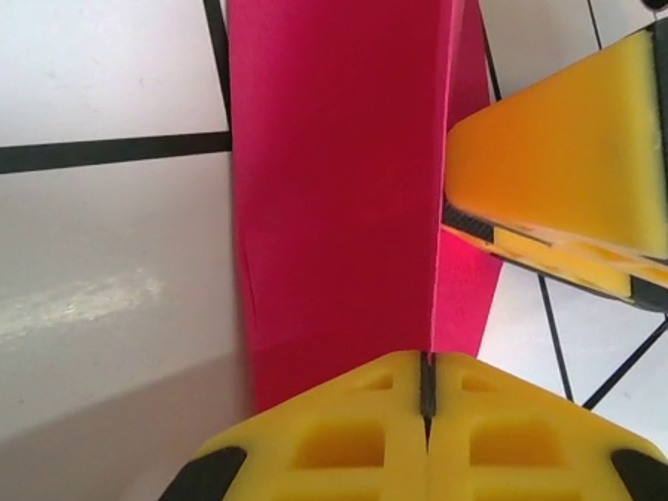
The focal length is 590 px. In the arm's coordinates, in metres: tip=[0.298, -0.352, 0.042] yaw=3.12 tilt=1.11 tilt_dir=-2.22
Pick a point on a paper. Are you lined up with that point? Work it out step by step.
Paper: pixel (334, 104)
Going straight down, the gripper lands at: (318, 382)
Error right in the picture ~ -0.002 m
Error up in the picture ~ 0.056 m
Picture right, in the arm's axes = (cos(yaw), sin(yaw)) = (cos(3.12), sin(3.12)) = (-1.000, 0.022)
Picture up, in the arm's axes = (-sin(yaw), cos(yaw)) = (-0.022, -1.000)
Move = error right * picture right + error up * picture up = -0.002 * (-1.000, 0.022) + 0.056 * (-0.022, -1.000) = (0.001, -0.056) m
Goal = tip + move = (0.298, -0.352) + (0.001, -0.056) = (0.299, -0.408) m
Distance to move = sqrt(0.001**2 + (-0.056)**2) = 0.056 m
Lined up (within 0.02 m)? 0.056 >= 0.02, so no
